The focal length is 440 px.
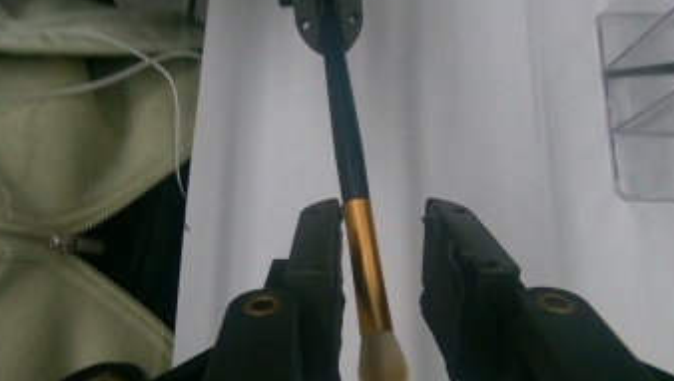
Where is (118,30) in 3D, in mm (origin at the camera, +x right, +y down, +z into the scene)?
(-157, -115, 317)

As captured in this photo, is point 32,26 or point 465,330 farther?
point 32,26

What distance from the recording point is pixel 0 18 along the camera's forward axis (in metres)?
0.286

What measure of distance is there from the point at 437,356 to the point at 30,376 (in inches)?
8.38

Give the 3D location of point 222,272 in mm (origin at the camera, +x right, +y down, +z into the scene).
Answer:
(-65, 47, 246)

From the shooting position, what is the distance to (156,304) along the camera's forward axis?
27.2cm

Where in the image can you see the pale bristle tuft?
(381,366)

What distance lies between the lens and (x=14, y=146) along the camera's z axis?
23.9 cm

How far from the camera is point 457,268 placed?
7.7 cm

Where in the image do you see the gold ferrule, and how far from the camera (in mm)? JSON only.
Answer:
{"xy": [367, 268], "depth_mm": 95}

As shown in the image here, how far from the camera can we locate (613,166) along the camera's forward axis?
25.9 centimetres

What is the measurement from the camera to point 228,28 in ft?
0.928

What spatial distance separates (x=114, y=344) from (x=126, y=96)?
6.66 inches

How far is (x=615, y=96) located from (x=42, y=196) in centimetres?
33.6

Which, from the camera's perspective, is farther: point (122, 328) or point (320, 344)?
point (122, 328)

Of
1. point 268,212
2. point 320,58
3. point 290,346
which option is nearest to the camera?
point 290,346

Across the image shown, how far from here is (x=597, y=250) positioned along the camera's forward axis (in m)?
0.248

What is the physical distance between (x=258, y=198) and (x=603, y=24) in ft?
0.811

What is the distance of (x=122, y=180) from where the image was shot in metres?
0.279
